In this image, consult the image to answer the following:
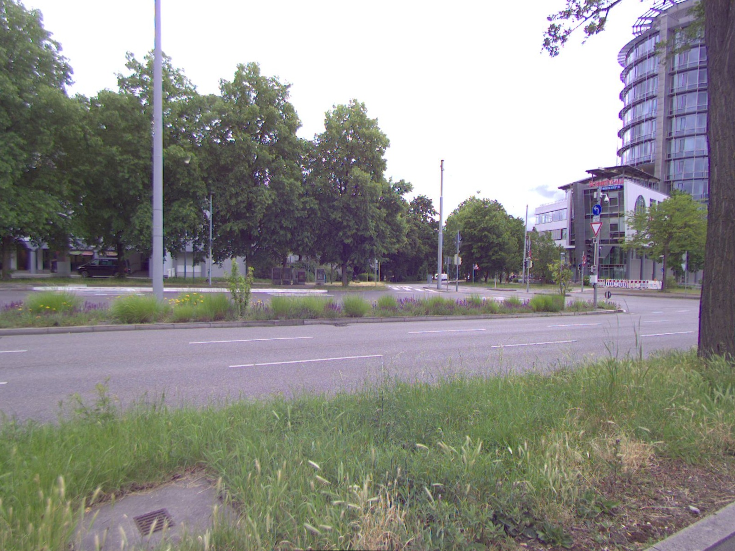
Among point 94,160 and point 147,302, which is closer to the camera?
point 147,302

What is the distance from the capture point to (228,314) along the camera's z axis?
1394 centimetres

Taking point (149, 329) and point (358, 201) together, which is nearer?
point (149, 329)

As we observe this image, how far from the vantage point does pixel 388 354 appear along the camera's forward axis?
8664mm

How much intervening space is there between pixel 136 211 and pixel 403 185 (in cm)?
1953

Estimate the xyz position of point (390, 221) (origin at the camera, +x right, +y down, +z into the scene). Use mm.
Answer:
(1985, -4551, 39899)

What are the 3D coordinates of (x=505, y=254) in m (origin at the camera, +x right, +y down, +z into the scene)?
(18.32, -2.74, 61.58)

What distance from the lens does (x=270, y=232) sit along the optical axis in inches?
1280

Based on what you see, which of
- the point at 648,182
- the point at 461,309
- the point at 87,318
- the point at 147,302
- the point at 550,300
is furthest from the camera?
the point at 648,182

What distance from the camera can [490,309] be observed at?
1961cm

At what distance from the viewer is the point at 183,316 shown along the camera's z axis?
13.0 m

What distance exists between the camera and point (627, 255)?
7581 cm

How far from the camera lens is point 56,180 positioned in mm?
27177

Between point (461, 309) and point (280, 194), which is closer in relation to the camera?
point (461, 309)

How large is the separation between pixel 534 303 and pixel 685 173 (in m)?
74.2

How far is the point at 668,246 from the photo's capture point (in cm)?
5203

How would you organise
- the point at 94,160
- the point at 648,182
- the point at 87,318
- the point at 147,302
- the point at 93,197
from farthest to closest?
the point at 648,182 → the point at 93,197 → the point at 94,160 → the point at 147,302 → the point at 87,318

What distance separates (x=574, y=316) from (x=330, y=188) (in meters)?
23.6

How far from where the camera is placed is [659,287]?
159 feet

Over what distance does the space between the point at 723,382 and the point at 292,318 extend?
36.7ft

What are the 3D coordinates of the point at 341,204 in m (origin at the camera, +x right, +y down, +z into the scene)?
(-2.11, -5.51, 36.31)

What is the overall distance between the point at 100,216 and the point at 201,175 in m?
7.16

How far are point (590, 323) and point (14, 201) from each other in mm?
28452
